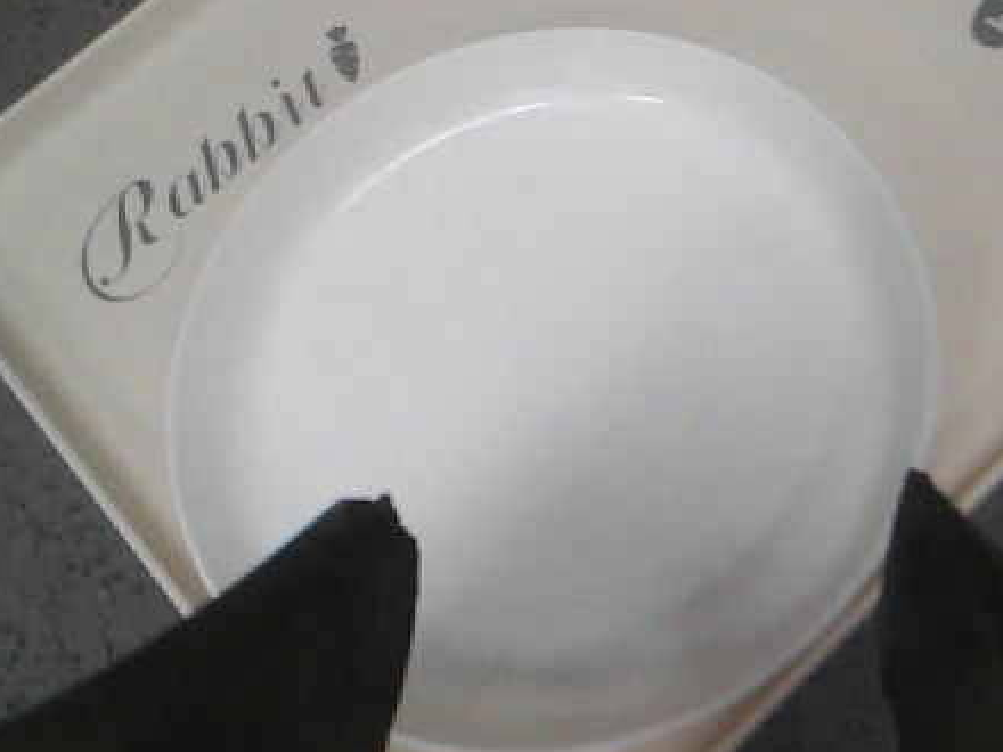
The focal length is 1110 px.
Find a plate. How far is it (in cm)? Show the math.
Position in the image: (577, 295)
Edge pixels: (276, 162), (841, 604)
Apparent size = √((841 - 276)² + (604 - 162)²) = 717 px
True size ≈ 18.0 cm
Depth = focal length × true size / apparent size = 1110 × 18.0 / 717 = 27.9 cm
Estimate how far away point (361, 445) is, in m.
0.284
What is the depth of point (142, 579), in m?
0.281
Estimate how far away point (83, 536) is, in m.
0.287
